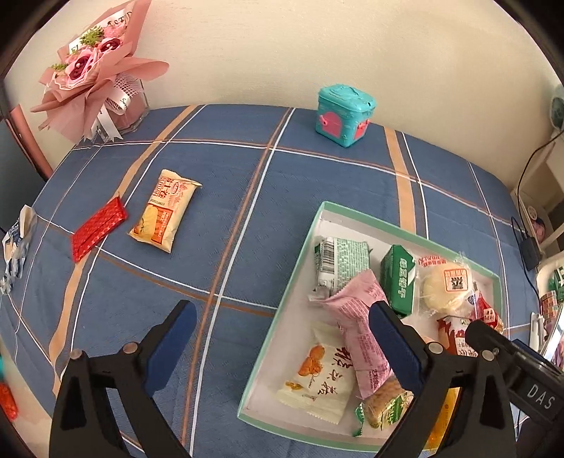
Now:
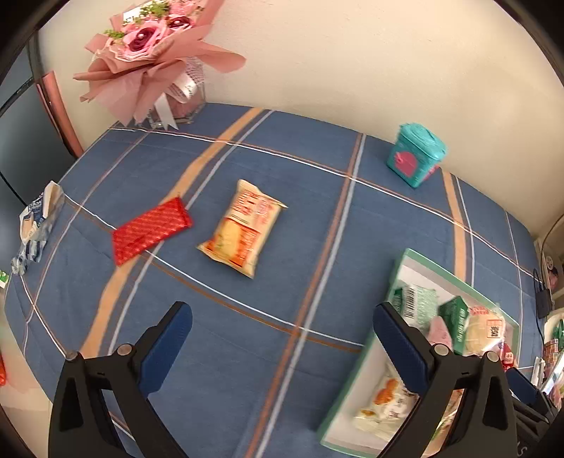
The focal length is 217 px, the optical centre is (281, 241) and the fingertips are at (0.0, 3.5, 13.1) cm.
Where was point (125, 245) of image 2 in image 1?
[80, 244]
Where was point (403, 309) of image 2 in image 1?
[320, 265]
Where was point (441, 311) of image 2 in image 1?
[380, 266]
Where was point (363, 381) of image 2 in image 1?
[283, 348]
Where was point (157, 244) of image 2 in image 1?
[103, 239]
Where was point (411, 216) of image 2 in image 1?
[338, 173]
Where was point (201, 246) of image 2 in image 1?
[130, 231]
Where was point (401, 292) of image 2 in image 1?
[319, 248]
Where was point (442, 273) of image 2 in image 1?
[374, 223]
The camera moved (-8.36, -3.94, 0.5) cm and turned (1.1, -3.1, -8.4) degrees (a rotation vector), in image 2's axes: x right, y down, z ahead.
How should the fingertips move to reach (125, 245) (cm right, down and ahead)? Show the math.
Same point in image 1: (80, 244)
Lens distortion: too large to triangulate
Estimated depth ≈ 23.1 cm
Right of the camera ≈ -20.4 cm
Down from the camera ≈ 0.4 cm
Offset = (right, down, depth) − fingertips = (-20.4, 0.4, 23.1) − (0.0, 3.5, 13.1) = (-20.4, -3.1, 10.0) cm
Between the fingers? no
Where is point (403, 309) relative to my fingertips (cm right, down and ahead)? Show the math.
Same point in image 1: (320, 265)
Lens distortion: too large to triangulate
Estimated depth ≈ 19.0 cm
Right of the camera ≈ 12.6 cm
Down from the camera ≈ 7.0 cm
Offset = (right, down, depth) − fingertips = (12.6, 7.0, 19.0) − (0.0, 3.5, 13.1) = (12.6, 3.5, 5.9) cm
Between the fingers? no
